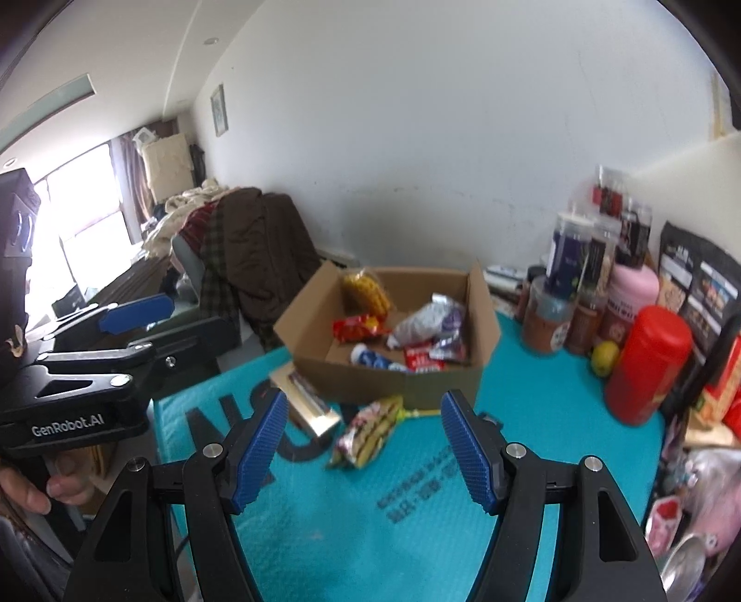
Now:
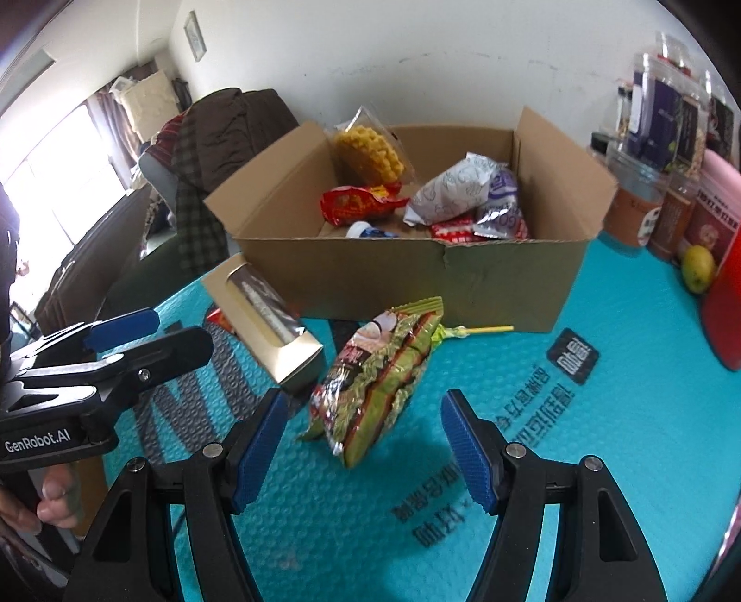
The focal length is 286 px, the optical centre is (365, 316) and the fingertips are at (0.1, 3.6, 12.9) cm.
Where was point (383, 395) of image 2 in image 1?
[373, 440]
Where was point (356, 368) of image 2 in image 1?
[361, 427]
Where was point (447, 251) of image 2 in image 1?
[406, 375]
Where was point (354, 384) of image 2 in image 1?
[360, 434]
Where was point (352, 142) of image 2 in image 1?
[357, 287]
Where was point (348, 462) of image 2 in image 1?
[353, 476]
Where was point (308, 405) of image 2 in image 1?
[327, 450]
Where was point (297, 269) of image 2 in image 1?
[326, 376]
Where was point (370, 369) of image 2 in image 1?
[367, 428]
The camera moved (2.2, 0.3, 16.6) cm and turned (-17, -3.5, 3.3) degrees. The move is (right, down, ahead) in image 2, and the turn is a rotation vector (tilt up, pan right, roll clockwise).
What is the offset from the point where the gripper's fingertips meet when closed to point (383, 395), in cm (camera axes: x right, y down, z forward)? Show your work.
Same point in image 1: (373, 440)
Lens distortion: too large to triangulate
Depth by eye ≈ 13.2 cm
Right of the camera = (x - centre x) · depth / focal length = (383 - 365) · 13.2 / 286 = 0.8 cm
Down from the camera = (y - centre y) · depth / focal length = (395 - 316) · 13.2 / 286 = 3.6 cm
From the fingertips = (right, down, depth) - fingertips = (0.8, 3.6, 13.2) - (0.1, 3.6, 12.9) = (0.7, 0.0, 0.3) cm
Between the fingers? yes
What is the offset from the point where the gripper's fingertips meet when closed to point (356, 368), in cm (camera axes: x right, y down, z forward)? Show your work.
Same point in image 1: (361, 427)
Lens distortion: too large to triangulate
Depth by eye ≈ 13.5 cm
Right of the camera = (x - centre x) · depth / focal length = (356 - 365) · 13.5 / 286 = -0.4 cm
Down from the camera = (y - centre y) · depth / focal length = (368 - 316) · 13.5 / 286 = 2.5 cm
From the fingertips = (right, down, depth) - fingertips = (-0.4, 2.5, 13.5) - (0.1, 3.6, 12.9) = (-0.5, -1.1, 0.6) cm
Between the fingers? maybe
